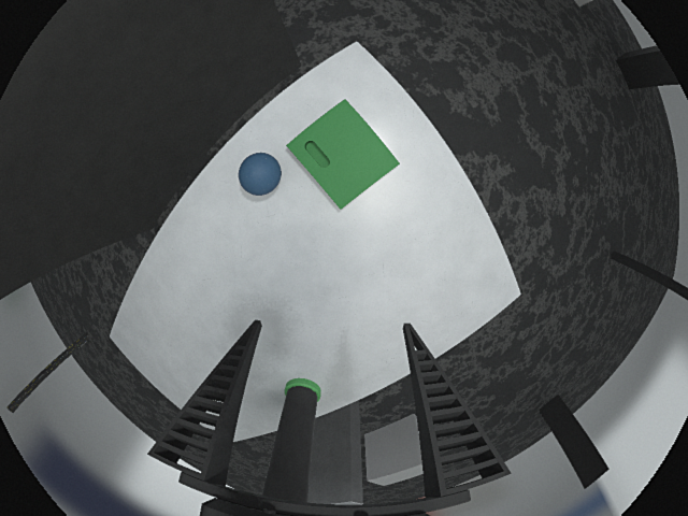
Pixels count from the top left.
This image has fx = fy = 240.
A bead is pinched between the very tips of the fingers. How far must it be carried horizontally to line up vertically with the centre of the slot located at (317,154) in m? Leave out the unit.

0.138

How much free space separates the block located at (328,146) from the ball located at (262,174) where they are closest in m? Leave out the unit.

0.025

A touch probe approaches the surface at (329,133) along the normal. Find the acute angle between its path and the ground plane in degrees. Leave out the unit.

90

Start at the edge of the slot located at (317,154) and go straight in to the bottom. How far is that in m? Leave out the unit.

0.015

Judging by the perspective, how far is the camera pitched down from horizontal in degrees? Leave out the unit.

72

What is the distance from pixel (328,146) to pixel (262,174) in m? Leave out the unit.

0.107

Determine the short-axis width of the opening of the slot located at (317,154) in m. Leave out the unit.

0.018

